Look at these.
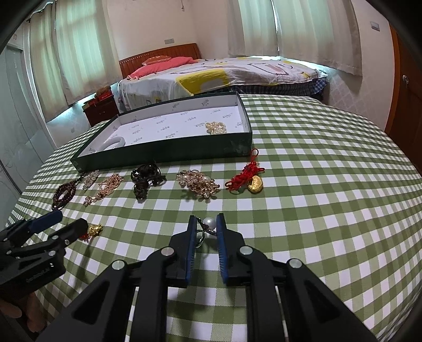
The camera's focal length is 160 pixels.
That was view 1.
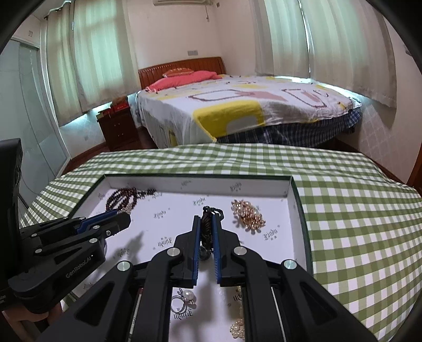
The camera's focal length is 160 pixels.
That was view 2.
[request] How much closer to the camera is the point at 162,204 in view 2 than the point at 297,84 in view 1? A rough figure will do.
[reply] 568 mm
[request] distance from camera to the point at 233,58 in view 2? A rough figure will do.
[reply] approx. 1927 mm
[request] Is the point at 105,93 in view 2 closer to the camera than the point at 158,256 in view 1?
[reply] nope
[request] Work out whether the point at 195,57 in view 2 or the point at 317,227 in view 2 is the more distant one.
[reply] the point at 195,57 in view 2
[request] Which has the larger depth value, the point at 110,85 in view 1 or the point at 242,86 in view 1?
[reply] the point at 110,85 in view 1
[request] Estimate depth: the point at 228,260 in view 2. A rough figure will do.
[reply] approx. 70 mm
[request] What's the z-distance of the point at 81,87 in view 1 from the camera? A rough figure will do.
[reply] approx. 1487 mm
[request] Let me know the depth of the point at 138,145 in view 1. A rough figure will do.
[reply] approx. 201 mm
